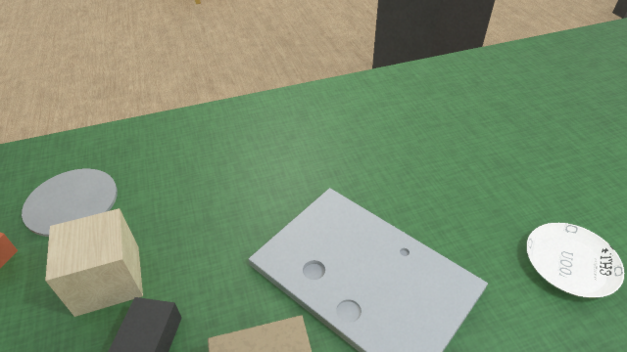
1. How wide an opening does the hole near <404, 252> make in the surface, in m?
0.009
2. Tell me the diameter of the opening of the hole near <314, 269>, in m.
0.021
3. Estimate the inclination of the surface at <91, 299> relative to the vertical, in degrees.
0
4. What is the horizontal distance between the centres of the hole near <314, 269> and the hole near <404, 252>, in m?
0.087
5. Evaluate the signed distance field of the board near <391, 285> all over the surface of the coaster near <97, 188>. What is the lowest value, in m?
0.172
